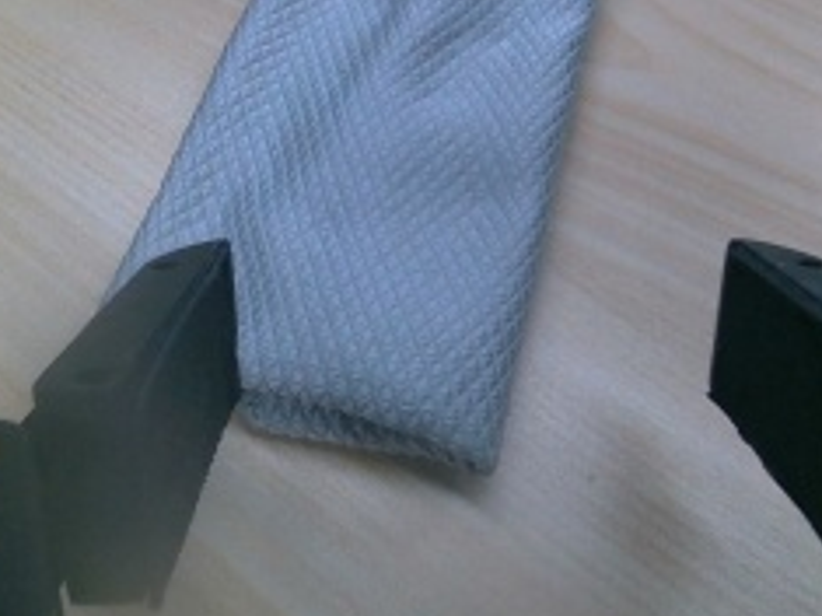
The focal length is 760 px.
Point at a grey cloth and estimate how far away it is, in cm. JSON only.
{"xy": [365, 166], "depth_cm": 14.4}
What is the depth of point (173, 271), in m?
0.086
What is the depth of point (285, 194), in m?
0.144
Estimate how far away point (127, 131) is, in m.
0.165
